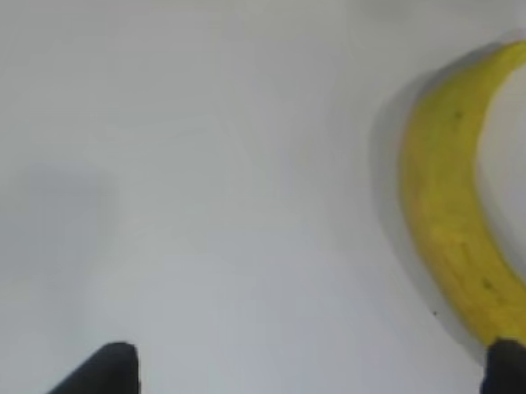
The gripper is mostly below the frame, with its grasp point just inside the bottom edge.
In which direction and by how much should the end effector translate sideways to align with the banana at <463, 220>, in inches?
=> Maybe 2.8 inches to the right.
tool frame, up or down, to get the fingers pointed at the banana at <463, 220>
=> It's down in the gripper's frame.
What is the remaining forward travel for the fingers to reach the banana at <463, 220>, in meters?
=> That'd be 0.189 meters.
